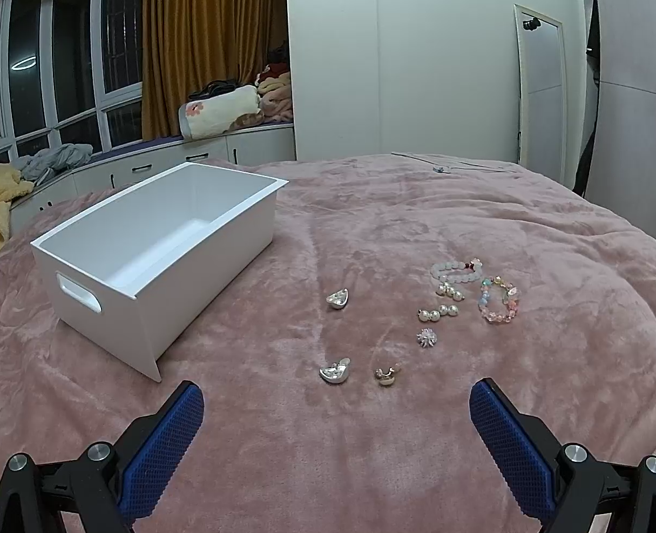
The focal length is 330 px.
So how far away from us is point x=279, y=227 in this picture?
About 20.9 inches from the camera.
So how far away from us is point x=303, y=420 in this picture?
About 9.3 inches from the camera.
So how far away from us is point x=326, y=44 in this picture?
About 47.2 inches from the camera.
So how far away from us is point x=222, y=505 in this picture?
About 6.7 inches from the camera.
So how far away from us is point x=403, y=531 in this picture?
About 6.3 inches from the camera.
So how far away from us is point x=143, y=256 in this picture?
About 16.4 inches from the camera.
